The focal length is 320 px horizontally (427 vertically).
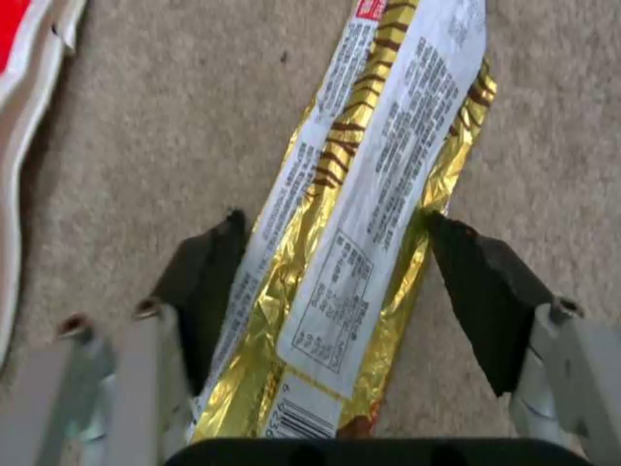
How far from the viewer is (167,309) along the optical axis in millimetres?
76

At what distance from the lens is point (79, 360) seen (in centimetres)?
6.6

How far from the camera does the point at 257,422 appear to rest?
108 mm

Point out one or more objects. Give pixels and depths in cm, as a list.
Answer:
- gold wrapper (350, 246): 11.1 cm

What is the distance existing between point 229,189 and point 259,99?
3.2 cm

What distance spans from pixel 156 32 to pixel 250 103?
0.048 m

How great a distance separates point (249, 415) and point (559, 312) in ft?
0.307

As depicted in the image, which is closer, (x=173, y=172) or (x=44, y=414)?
(x=44, y=414)

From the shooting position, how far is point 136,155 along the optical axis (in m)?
0.129

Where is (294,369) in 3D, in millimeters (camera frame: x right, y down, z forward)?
(-6, 35, 108)

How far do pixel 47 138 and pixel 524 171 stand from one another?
7.89 inches

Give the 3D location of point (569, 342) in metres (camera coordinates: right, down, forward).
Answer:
(0.056, 0.018, 0.068)

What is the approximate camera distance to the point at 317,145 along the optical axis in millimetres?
117

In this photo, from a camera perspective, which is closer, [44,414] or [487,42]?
[44,414]

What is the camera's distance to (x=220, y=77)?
0.134 m

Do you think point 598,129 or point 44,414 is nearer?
point 44,414

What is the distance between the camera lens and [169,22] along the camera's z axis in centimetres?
13.6

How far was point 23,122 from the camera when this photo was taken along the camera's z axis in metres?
0.120
